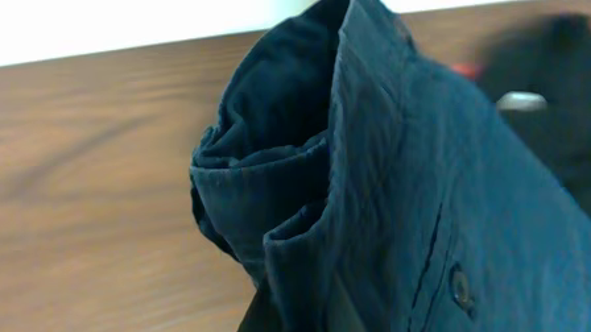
From what the wrist cam shows, up or down to be dead-on the cloth located at 512,314?
Down
remaining gripper advance to the cloth located at 512,314?
127 mm
On which side, left or right, of the fingers is the cloth located at 512,314?
Right
